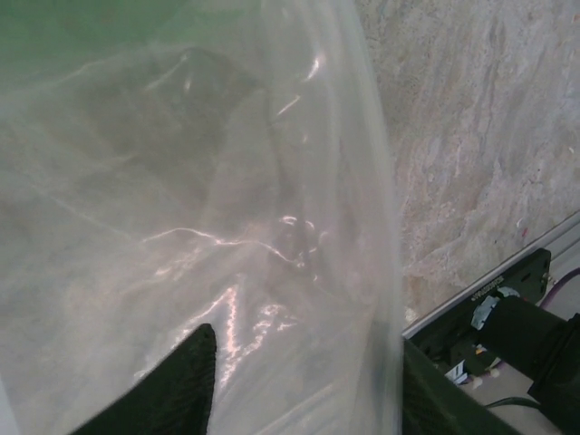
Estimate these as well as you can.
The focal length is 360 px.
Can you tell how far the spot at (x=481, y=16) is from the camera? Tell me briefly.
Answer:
About 24.0 cm.
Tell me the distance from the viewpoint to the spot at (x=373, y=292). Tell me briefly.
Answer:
The spot at (x=373, y=292) sits about 27.7 cm away.
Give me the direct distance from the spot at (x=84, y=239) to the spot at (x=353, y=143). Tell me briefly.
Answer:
Estimated: 15.9 cm.
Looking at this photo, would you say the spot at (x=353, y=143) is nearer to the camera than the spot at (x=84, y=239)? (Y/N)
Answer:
N.
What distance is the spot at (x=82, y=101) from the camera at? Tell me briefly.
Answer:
It's about 14.9 cm away.
